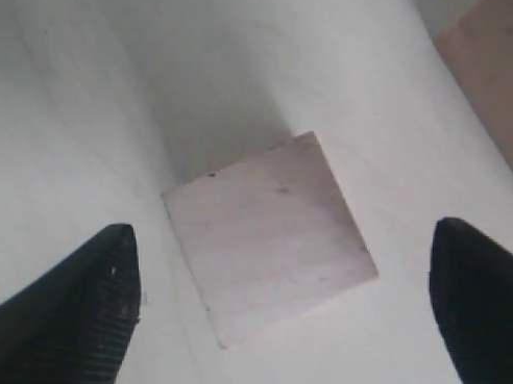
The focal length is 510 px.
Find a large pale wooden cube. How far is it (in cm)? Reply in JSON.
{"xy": [272, 245], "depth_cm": 12.3}
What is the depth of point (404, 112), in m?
0.170
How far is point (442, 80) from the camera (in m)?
0.172
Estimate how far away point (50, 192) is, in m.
0.164
